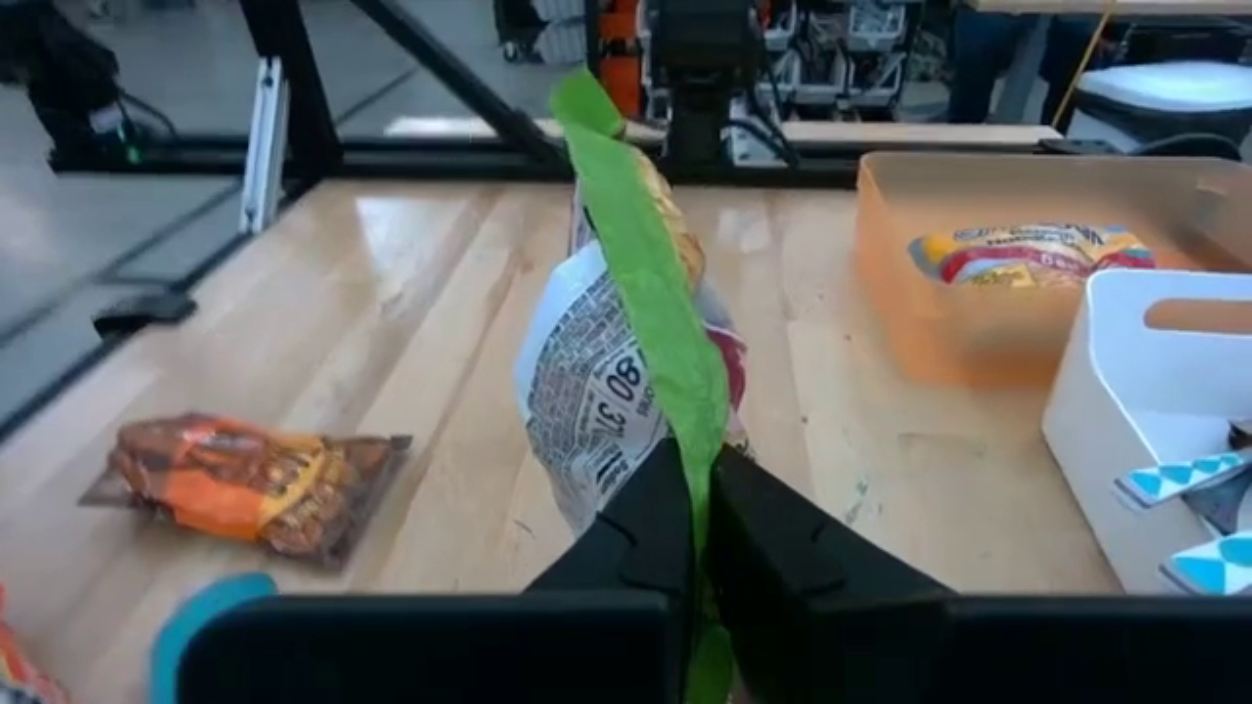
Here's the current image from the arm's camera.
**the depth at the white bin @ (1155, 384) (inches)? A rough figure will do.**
12 inches

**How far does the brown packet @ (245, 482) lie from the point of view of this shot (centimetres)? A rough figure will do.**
28 centimetres

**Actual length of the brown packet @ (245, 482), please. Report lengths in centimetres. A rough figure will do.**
12 centimetres

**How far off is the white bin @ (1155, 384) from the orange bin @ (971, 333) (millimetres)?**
91 millimetres

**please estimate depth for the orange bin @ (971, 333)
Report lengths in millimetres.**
329 millimetres

